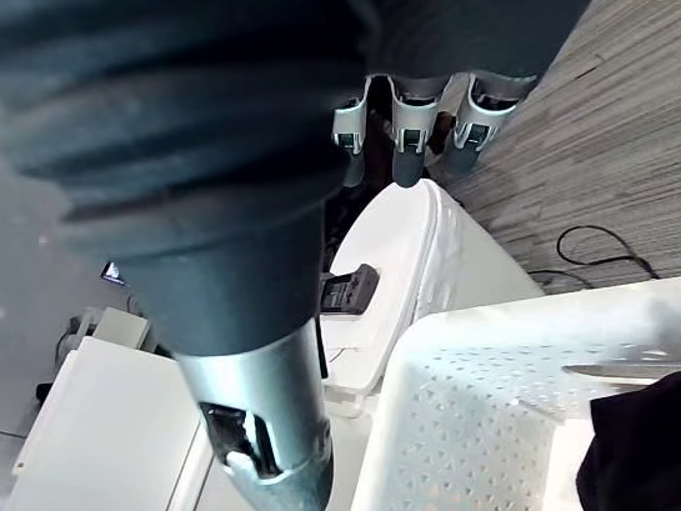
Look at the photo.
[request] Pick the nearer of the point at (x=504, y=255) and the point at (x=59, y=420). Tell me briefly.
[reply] Closer: the point at (x=59, y=420)
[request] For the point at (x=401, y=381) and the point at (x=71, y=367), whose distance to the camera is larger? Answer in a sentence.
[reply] The point at (x=71, y=367) is the more distant one.
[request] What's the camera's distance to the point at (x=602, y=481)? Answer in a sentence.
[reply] It's 7 inches away.
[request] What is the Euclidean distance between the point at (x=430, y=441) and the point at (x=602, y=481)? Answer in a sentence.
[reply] It's about 4 inches.
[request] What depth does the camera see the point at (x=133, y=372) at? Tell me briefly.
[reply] About 16 inches.
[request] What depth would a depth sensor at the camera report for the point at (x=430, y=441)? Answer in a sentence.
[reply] The point at (x=430, y=441) sits about 10 inches away.
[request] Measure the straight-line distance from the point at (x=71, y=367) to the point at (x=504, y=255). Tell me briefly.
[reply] Looks like 26 inches.
